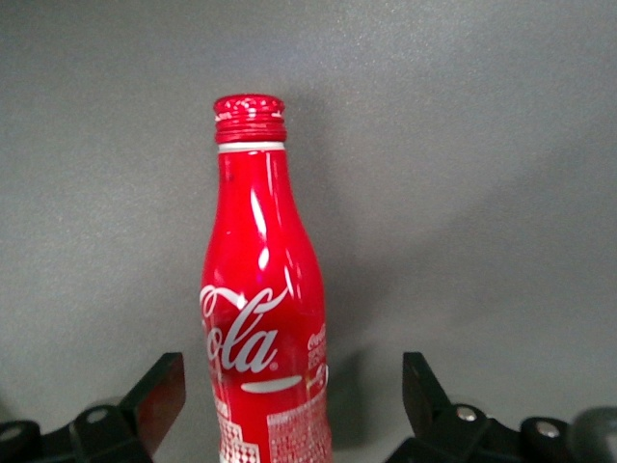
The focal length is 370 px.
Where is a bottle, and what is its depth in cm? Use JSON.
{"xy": [260, 318], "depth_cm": 12.2}
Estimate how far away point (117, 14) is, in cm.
16.4
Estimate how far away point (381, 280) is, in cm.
18.4
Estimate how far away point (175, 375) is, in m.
0.13
